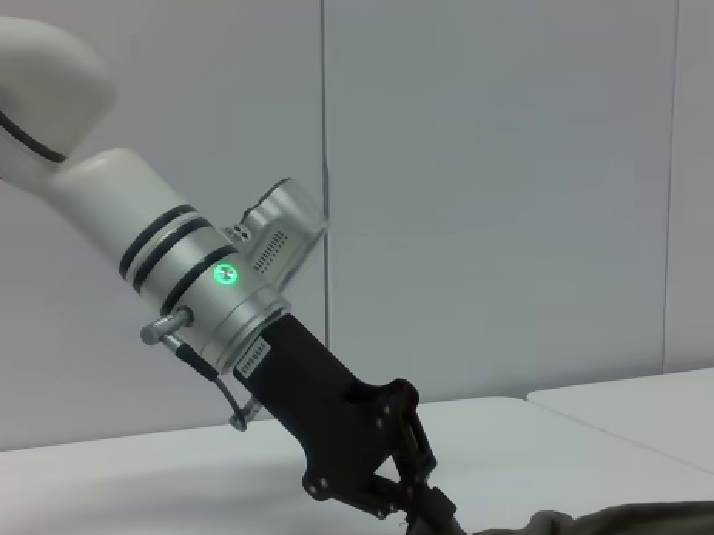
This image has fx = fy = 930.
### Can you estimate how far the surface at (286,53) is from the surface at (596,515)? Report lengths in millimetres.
472 mm

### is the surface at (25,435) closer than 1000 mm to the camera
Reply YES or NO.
YES

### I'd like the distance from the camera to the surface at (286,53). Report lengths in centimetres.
82.4 cm

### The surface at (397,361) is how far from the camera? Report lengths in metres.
0.907 m

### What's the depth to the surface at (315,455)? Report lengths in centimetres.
53.2 cm

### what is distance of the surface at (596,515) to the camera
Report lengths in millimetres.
572 mm

